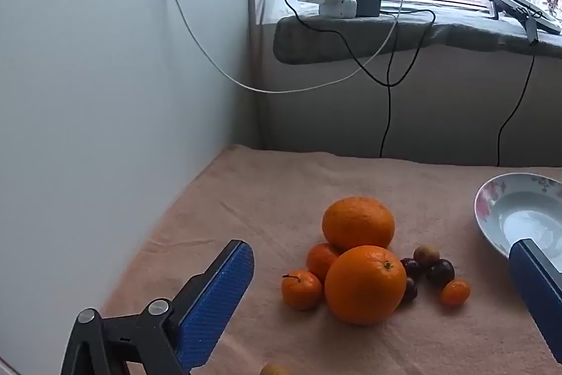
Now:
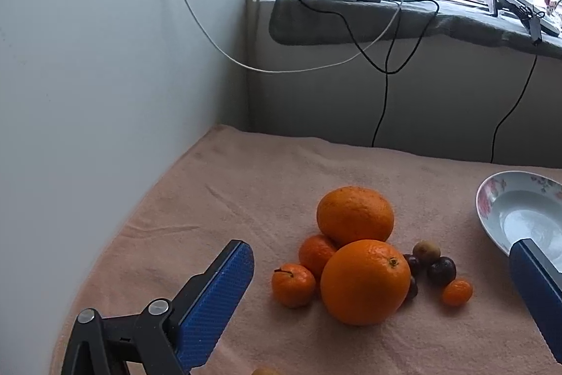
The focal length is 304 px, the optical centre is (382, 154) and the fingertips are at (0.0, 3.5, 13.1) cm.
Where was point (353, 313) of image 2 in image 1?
[353, 313]
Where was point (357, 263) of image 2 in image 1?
[354, 267]
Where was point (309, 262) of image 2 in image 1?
[315, 268]
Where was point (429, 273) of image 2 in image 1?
[428, 275]
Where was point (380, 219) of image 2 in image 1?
[380, 226]
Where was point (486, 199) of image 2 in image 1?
[485, 202]
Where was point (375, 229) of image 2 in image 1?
[374, 236]
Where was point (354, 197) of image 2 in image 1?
[355, 206]
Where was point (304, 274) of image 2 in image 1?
[311, 279]
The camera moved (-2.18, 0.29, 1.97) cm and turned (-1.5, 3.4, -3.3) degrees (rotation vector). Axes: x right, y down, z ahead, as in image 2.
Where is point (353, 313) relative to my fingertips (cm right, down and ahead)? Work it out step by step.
Same point in image 1: (353, 313)
Lens distortion: large, but it mostly cancels out here
With the camera's turn undone = (353, 313) rotated by (1.5, -3.4, 3.3) degrees = (326, 302)
Parallax in x = 326 − 353 = -27 px
Pixels from centre = 326 − 382 = -56 px
Depth = (focal length × move right − pixels from centre × move ahead) / parallax = (304 × (-2.18) − (-56) × 1.97) / (-27) = (-662.72 − (-110.32)) / (-27) = -552.4 / (-27) = 20.5 cm
Right of the camera ≈ -2.2 cm
Down from the camera ≈ 12.0 cm
Offset = (right, down, depth) − fingertips = (-2.2, 12.0, 20.5) − (0.0, 3.5, 13.1) = (-2.2, 8.5, 7.4) cm
If I closed now, would that point be between the fingertips? no
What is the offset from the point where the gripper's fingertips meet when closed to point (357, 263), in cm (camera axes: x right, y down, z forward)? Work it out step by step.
Same point in image 1: (354, 267)
Lens distortion: small
With the camera's turn undone = (354, 267) rotated by (1.5, -3.4, 3.3) degrees = (330, 257)
Parallax in x = 330 − 357 = -27 px
Pixels from centre = 330 − 382 = -52 px
Depth = (focal length × move right − pixels from centre × move ahead) / parallax = (304 × (-2.18) − (-52) × 1.97) / (-27) = (-662.72 − (-102.44)) / (-27) = -560.28 / (-27) = 20.8 cm
Right of the camera ≈ -1.8 cm
Down from the camera ≈ 7.9 cm
Offset = (right, down, depth) − fingertips = (-1.8, 7.9, 20.8) − (0.0, 3.5, 13.1) = (-1.8, 4.4, 7.7) cm
If I closed now, would that point be between the fingertips? no
